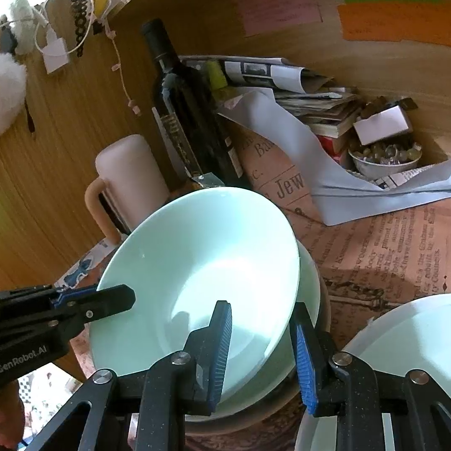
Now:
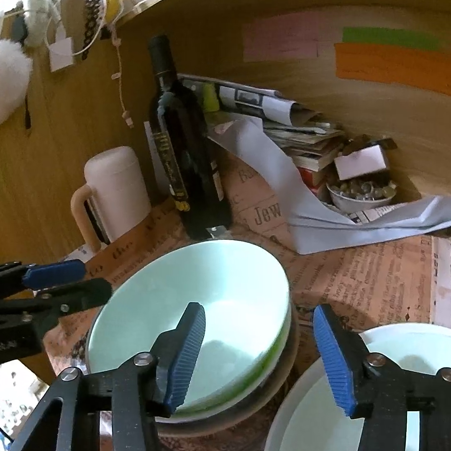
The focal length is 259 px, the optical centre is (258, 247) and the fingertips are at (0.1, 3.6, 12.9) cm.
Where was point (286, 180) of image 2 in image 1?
[305, 149]
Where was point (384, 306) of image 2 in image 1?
[419, 276]
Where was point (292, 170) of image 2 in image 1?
[310, 139]
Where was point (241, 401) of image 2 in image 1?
[271, 391]
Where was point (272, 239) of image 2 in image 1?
[296, 211]
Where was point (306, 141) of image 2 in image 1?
[321, 106]
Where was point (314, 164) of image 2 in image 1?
[333, 131]
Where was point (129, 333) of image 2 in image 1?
[157, 328]
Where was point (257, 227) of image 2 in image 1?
[280, 201]
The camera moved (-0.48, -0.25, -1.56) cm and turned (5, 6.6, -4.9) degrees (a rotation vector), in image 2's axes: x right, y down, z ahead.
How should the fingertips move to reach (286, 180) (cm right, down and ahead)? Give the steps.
In image 1: (305, 149)
Lens distortion: small
With the camera's turn undone = (305, 149) rotated by (-5, -6.6, 4.9) degrees = (281, 178)
Disparity in x = 281 - 286 = -5 px, too small to triangulate
Depth: about 33.6 cm
Right of the camera: about 3.7 cm
Down from the camera: about -9.0 cm
Offset = (right, down, depth) - fingertips = (3.7, -9.0, 33.6) - (0.1, 3.6, 12.9) = (3.6, -12.6, 20.7) cm
Would the fingertips close on that exact spot? no
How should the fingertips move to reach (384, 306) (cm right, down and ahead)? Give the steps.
In image 1: (419, 276)
Lens distortion: too large to triangulate
Depth: about 23.1 cm
Right of the camera: about 12.5 cm
Down from the camera: about 5.9 cm
Offset = (right, down, depth) - fingertips = (12.5, 5.9, 23.1) - (0.1, 3.6, 12.9) = (12.4, 2.3, 10.2) cm
Would the fingertips close on that exact spot? no
